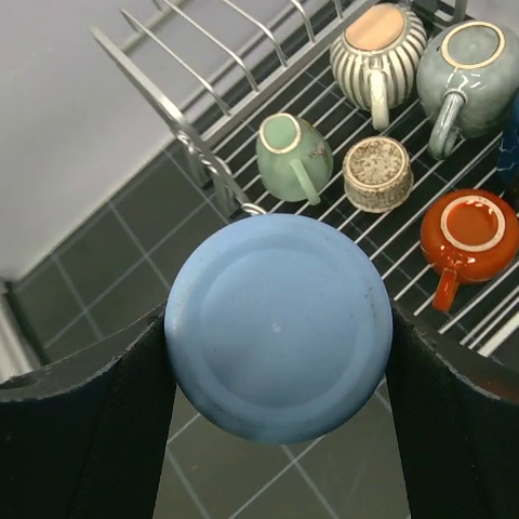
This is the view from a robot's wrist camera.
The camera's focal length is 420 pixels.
**Question:** Suppose the pale green cup near (293, 154) is moved to where the orange glazed cup near (470, 227) now sits. Which way does it go in the image, left or right?
**Answer:** Right

**Question:** Is the horizontal gap from the orange glazed cup near (470, 227) to the right edge bigger than half the image width?
**Answer:** No

